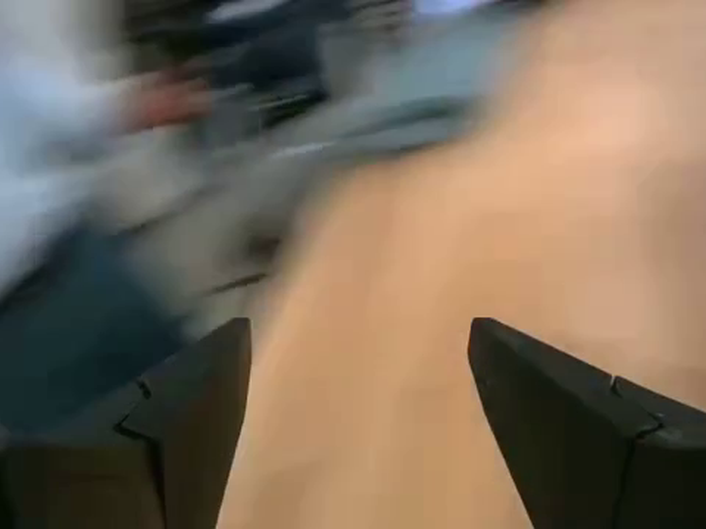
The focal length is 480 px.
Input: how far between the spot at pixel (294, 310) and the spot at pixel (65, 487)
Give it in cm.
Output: The straight-line distance between the spot at pixel (294, 310) and the spot at pixel (65, 487) is 37.4cm.
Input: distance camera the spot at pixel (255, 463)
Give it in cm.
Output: The spot at pixel (255, 463) lies at roughly 30.8cm from the camera.
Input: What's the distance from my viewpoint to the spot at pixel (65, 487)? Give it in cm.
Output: The range from the camera to the spot at pixel (65, 487) is 3.6cm.
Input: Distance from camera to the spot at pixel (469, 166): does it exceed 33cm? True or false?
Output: true
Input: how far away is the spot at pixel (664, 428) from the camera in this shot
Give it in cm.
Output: In camera coordinates, the spot at pixel (664, 428) has a depth of 6.4cm.
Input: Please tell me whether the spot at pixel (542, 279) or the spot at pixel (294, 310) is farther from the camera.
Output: From the camera's viewpoint, the farther of the spot at pixel (542, 279) and the spot at pixel (294, 310) is the spot at pixel (294, 310).
